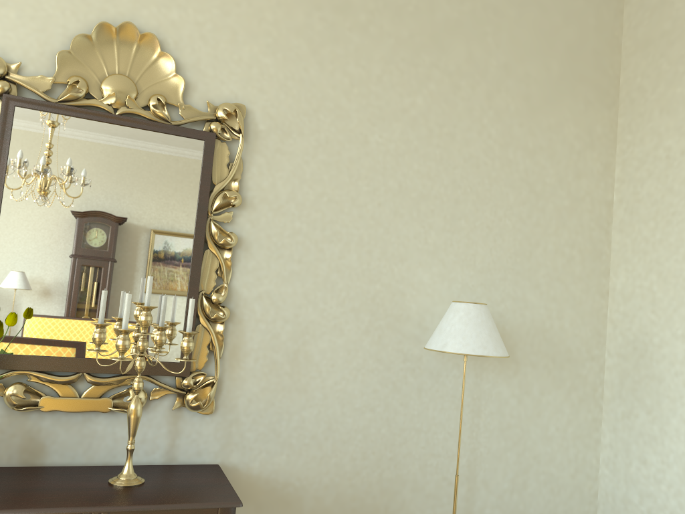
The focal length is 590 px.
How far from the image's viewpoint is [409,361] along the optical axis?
115 inches

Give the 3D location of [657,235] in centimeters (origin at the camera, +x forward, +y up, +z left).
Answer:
(316, 11, -168)

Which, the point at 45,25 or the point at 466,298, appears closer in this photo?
the point at 45,25

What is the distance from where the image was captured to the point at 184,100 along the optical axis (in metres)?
2.58

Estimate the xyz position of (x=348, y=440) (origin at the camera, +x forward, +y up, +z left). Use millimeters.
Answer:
(2793, -865, -27)

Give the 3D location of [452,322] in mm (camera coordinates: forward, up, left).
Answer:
(2608, -290, -484)

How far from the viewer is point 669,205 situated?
3110 millimetres

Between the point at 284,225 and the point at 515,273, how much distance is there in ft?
4.27

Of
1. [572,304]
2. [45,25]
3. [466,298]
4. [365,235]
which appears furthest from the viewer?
[572,304]

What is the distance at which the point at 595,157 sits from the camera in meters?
3.43

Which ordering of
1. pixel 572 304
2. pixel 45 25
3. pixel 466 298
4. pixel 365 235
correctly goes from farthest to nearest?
1. pixel 572 304
2. pixel 466 298
3. pixel 365 235
4. pixel 45 25

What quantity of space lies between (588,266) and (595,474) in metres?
1.16

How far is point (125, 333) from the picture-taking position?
6.66ft

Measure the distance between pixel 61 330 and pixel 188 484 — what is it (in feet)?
2.55

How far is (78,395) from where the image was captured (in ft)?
7.73

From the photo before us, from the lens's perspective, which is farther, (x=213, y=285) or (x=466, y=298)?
(x=466, y=298)

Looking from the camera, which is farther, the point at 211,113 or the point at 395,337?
the point at 395,337

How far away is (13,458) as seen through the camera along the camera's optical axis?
7.50 ft

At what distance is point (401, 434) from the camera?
2.90m

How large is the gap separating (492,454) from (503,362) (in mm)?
475

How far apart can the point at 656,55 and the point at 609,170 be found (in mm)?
663

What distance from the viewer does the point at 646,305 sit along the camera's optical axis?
3170 millimetres

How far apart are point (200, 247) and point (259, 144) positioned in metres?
0.55
